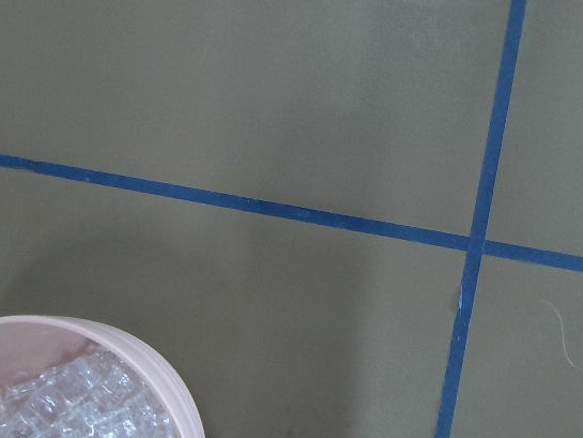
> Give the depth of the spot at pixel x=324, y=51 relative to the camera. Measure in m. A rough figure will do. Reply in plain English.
The spot at pixel x=324, y=51 is at a depth of 0.36 metres.
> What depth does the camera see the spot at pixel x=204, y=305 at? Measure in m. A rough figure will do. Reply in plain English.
From the lens, the spot at pixel x=204, y=305 is about 0.37 metres away.
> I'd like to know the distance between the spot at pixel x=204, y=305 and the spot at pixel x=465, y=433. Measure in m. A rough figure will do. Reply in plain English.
In the real scene, the spot at pixel x=204, y=305 and the spot at pixel x=465, y=433 are separated by 0.20 metres, point to point.
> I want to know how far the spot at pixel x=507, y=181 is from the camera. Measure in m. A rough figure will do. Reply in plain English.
The spot at pixel x=507, y=181 lies at roughly 0.33 metres from the camera.
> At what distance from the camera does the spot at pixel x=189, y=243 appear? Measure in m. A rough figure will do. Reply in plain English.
Measured from the camera, the spot at pixel x=189, y=243 is 0.37 metres away.
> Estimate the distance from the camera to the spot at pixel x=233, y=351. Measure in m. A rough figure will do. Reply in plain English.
From the lens, the spot at pixel x=233, y=351 is about 0.36 metres away.
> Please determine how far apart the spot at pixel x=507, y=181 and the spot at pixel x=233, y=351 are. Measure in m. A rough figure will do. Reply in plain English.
Going straight from the spot at pixel x=507, y=181 to the spot at pixel x=233, y=351 covers 0.23 metres.
